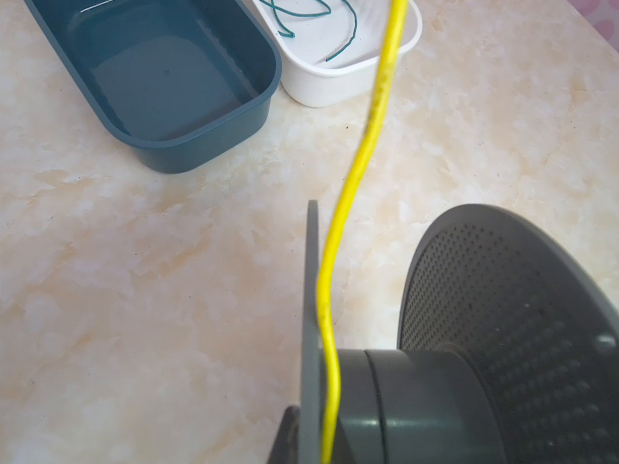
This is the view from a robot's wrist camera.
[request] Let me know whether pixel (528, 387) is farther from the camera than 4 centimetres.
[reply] yes
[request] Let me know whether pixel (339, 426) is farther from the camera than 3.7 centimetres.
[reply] yes
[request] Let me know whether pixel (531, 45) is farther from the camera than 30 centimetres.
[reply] yes
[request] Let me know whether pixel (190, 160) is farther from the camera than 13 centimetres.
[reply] yes
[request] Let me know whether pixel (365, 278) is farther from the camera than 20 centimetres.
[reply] yes
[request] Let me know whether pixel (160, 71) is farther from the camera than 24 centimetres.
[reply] yes
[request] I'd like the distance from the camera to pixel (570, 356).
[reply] 8.2 centimetres
